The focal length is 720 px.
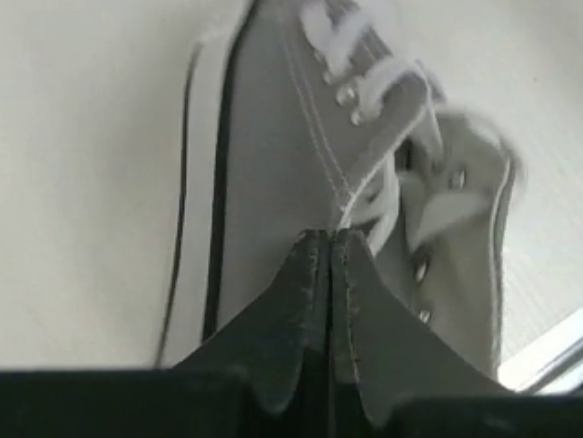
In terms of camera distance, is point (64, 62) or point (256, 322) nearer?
point (256, 322)

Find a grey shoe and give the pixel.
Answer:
(318, 112)

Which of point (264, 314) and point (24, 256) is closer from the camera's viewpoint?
point (264, 314)

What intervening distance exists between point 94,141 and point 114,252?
1.87 inches

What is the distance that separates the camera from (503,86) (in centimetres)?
33.4

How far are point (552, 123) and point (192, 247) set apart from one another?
0.180m

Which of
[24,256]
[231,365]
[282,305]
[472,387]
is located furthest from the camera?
[24,256]

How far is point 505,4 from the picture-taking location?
13.25 inches

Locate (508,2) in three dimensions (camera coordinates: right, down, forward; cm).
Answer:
(10.6, -10.6, 33.7)

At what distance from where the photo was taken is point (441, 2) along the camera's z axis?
33.1cm

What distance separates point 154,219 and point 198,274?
0.030m

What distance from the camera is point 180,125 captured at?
30.9 centimetres

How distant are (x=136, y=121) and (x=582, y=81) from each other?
8.42 inches

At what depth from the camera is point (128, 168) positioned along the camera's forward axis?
30.5 cm

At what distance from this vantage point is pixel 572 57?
1.116 ft

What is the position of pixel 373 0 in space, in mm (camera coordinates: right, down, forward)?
(38, -102, 326)

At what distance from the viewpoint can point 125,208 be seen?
0.304 metres

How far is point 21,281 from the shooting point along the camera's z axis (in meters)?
0.296
